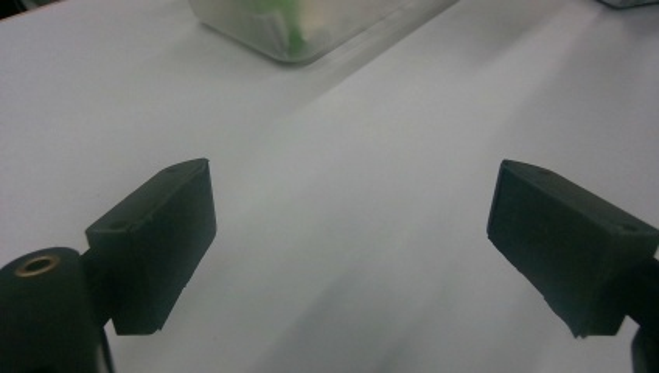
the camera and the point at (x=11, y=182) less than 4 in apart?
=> no
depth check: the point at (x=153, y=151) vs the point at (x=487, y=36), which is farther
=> the point at (x=487, y=36)
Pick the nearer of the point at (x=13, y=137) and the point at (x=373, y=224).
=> the point at (x=373, y=224)
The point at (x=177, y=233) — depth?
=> 3.2 in
